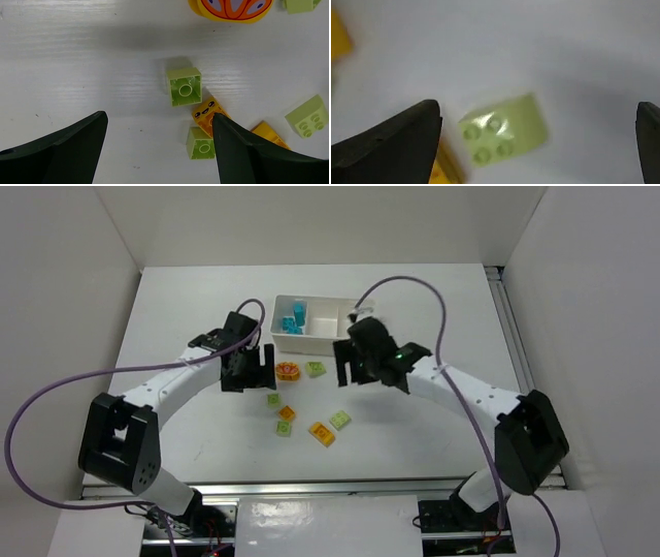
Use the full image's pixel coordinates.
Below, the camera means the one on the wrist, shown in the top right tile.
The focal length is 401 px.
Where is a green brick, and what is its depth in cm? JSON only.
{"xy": [503, 128], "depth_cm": 25.2}
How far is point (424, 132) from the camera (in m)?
0.13
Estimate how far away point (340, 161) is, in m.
0.09
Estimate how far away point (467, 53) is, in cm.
26.4
